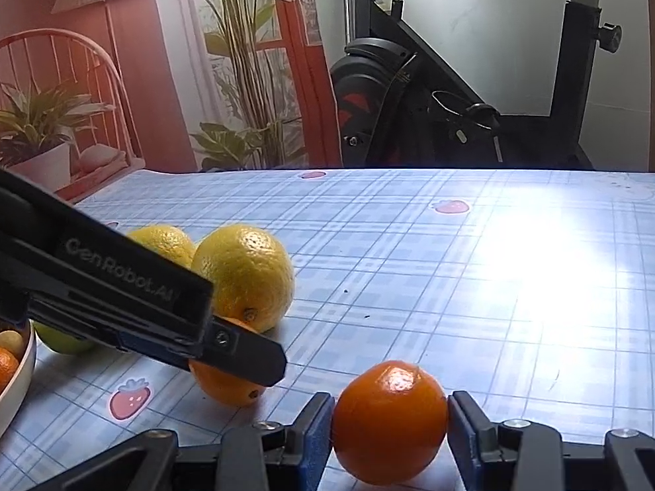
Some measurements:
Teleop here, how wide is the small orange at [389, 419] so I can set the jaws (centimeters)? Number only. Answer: 3.2
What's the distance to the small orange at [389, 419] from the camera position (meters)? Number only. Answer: 0.131
